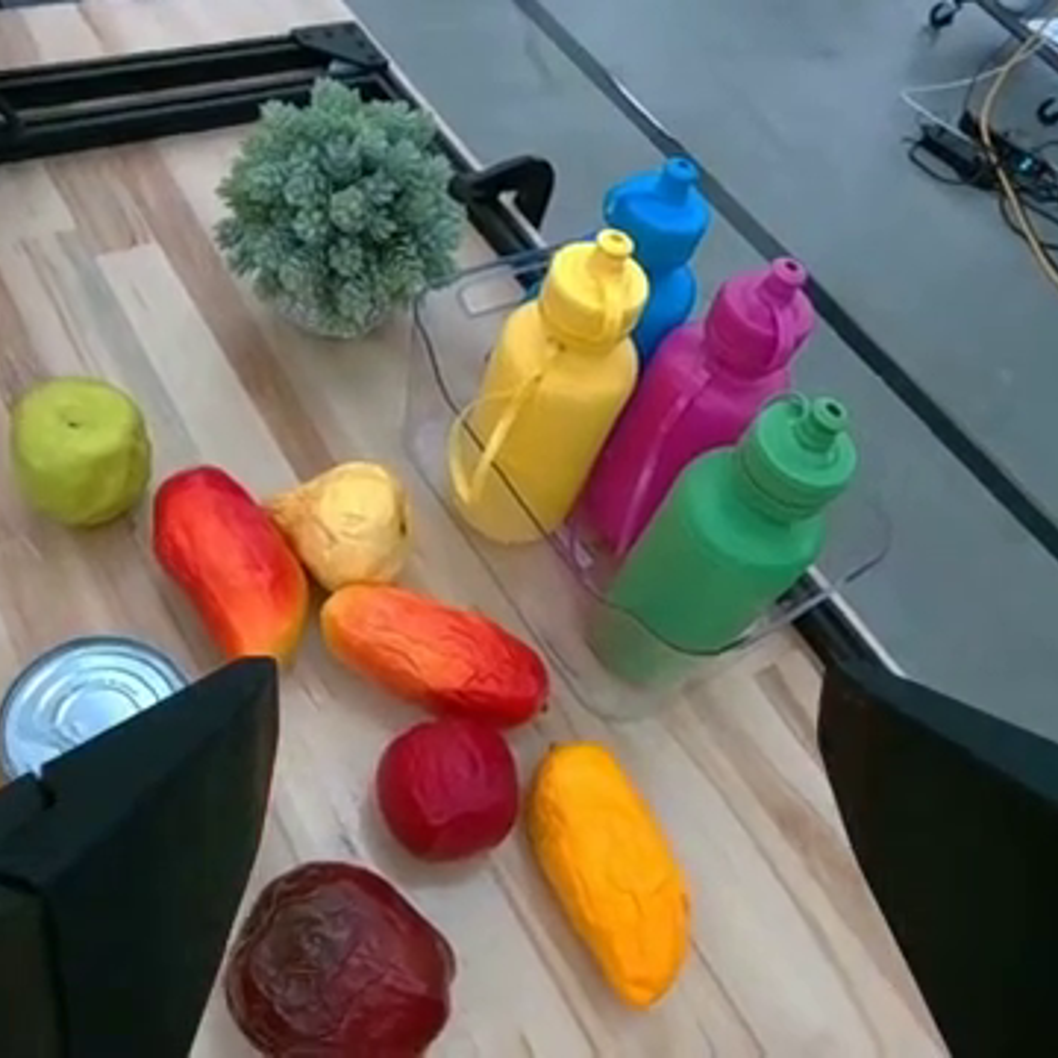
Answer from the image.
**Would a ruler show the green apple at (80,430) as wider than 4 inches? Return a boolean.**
false

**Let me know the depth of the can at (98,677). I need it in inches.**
roughly 17.3 inches

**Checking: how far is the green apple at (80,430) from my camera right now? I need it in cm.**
roughly 47.5 centimetres

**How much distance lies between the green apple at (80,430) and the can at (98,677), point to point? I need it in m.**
roughly 0.125 metres

